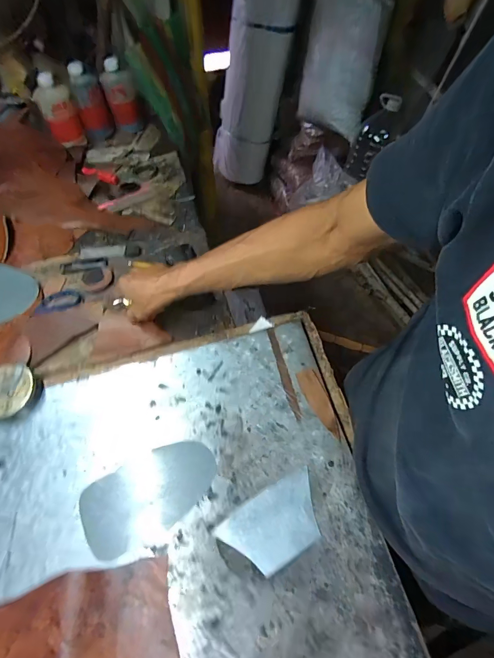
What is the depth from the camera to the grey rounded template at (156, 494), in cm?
43.8
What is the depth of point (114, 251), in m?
0.667
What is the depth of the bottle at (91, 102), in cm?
84.7
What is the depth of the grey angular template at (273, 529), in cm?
41.1
